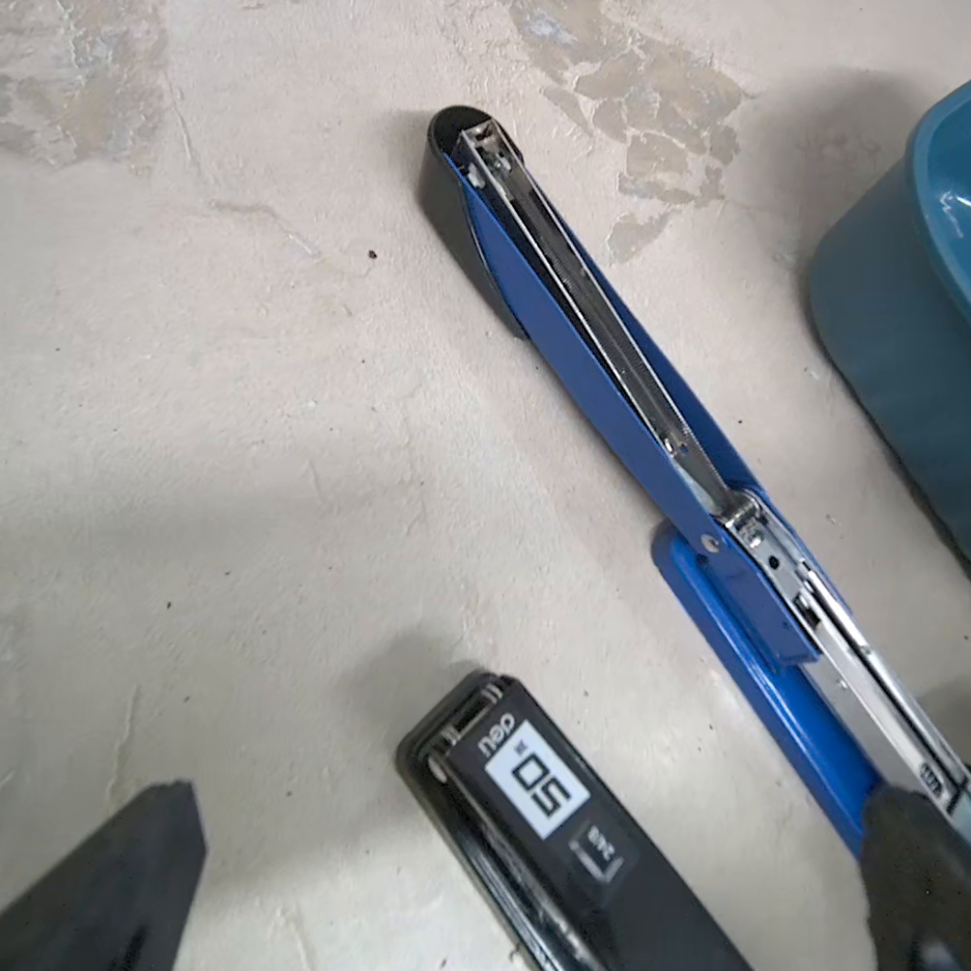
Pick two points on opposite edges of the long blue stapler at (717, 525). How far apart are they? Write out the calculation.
Actual span ≈ 3.8 cm
Opposite edges: (660, 568), (764, 492)
Apparent span = √((764 - 660)² + (568 - 492)²) = 129 px
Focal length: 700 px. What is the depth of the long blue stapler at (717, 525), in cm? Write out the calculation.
Distance = focal length · actual span / apparent span = 700 · 3.8 / 129 = 20.6 cm
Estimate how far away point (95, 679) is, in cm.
15.9
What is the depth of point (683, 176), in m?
0.276
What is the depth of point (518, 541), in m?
0.204
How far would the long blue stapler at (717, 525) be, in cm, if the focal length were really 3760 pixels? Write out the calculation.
Distance = focal length · actual span / apparent span = 3760 · 3.8 / 129 = 110.8 cm
